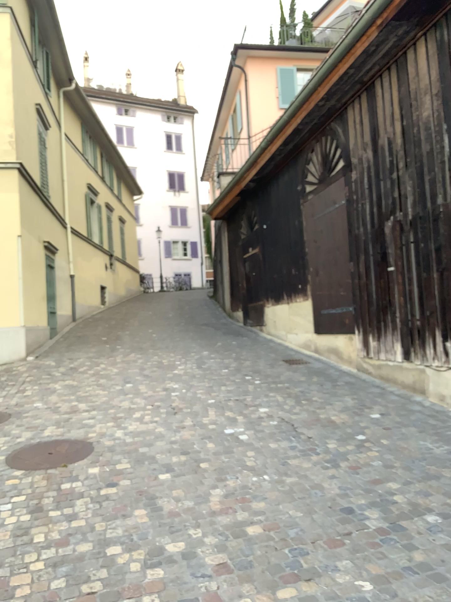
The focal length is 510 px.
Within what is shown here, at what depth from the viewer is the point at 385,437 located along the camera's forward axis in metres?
4.59

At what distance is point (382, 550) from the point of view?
9.02 feet

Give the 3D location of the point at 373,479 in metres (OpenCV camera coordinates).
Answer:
(1.07, 1.31, 3.68)

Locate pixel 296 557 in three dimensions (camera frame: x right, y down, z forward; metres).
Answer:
(0.37, 1.38, 2.72)

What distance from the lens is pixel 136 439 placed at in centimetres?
477

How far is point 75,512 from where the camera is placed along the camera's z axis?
10.9 feet

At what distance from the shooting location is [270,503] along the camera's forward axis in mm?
3352

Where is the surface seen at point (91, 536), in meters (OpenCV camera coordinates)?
(-0.80, 1.41, 3.02)

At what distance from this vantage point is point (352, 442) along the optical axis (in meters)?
4.50

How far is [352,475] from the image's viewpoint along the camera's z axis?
3773 millimetres

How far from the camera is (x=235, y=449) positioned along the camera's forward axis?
441cm

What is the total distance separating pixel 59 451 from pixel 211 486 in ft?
5.29

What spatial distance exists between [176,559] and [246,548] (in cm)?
39

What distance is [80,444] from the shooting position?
466cm
